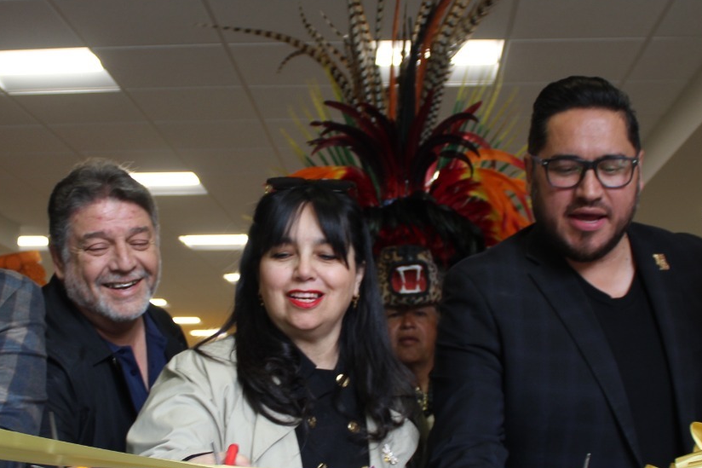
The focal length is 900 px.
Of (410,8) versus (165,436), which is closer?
(165,436)

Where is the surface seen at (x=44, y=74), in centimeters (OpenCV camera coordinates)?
(-199, -103, 585)

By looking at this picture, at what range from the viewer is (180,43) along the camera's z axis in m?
5.39

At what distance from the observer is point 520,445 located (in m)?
1.61

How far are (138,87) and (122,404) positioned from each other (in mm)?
4292

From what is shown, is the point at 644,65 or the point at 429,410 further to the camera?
the point at 644,65

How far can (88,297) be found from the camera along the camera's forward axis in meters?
2.20

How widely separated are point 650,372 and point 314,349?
0.63 meters

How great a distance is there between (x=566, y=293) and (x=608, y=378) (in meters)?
0.18

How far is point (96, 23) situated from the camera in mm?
5131

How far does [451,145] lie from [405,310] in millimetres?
567

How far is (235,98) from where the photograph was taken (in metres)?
6.24

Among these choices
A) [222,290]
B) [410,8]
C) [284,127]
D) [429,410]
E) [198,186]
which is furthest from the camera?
[222,290]

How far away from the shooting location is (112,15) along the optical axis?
504 centimetres

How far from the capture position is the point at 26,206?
29.6 feet

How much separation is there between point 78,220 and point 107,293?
233 mm

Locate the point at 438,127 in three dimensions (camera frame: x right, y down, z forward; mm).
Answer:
(253, -309, 2691)

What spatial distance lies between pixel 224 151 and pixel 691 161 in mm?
3571

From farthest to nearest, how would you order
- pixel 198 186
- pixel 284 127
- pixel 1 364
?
1. pixel 198 186
2. pixel 284 127
3. pixel 1 364

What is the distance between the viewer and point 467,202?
272 cm

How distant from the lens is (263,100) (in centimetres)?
628

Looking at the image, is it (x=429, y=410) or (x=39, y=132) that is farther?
(x=39, y=132)

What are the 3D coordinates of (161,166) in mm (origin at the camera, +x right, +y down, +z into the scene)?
(-1632, -574, 7735)
